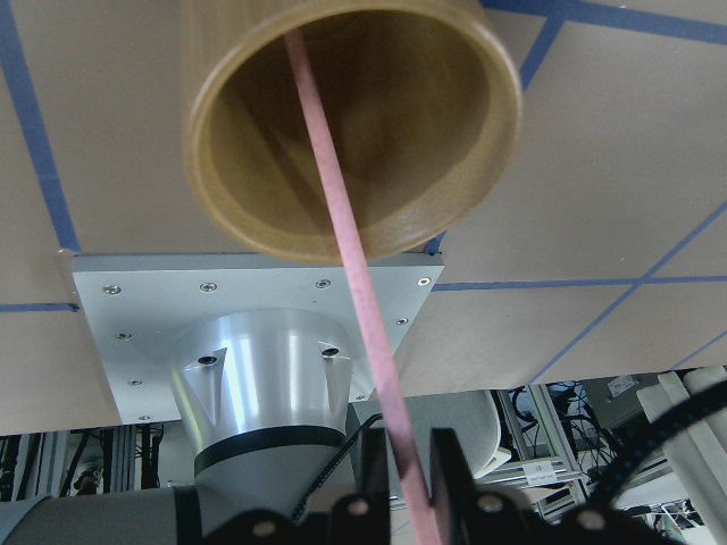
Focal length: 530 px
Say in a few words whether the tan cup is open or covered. open, with no lid
Are the camera and the cylinder at pixel <454, 170> less than 6 cm apart? no
Report the depth value at the spot at <123, 334>. [centimetres] Use a full sentence. From the lens, the spot at <123, 334> is about 39.3 cm away.
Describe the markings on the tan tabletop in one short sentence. The tabletop is crossed by straight blue lines running in several directions.
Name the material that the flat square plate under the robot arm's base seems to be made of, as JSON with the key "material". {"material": "metal"}
How far into the scene is the chopstick at pixel <354, 265>, counting from the camera (centimetres)? Use a full sentence. From the lens, the chopstick at pixel <354, 265> is about 15.1 cm away.
